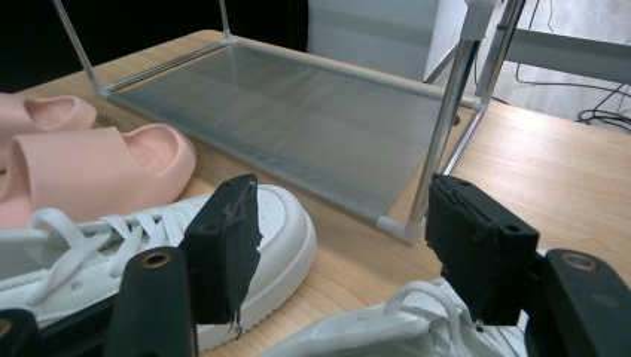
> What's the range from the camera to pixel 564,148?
36.6 centimetres
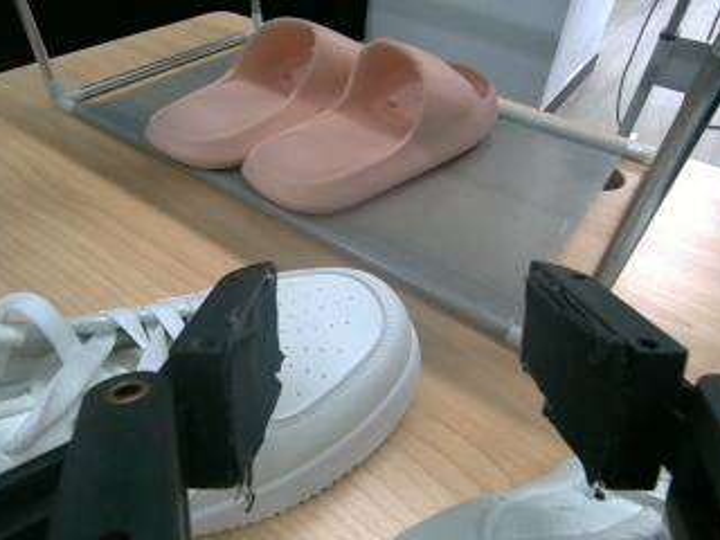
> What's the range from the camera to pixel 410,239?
33.3 centimetres
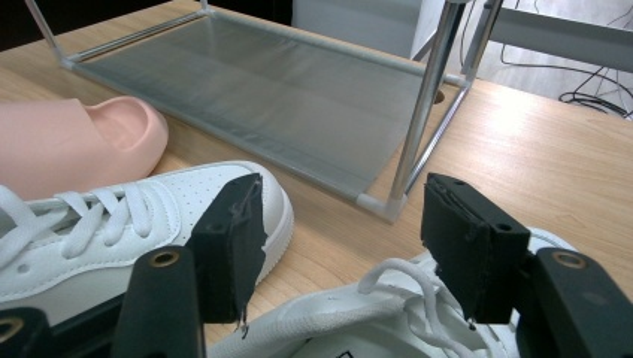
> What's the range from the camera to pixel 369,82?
42.0 centimetres
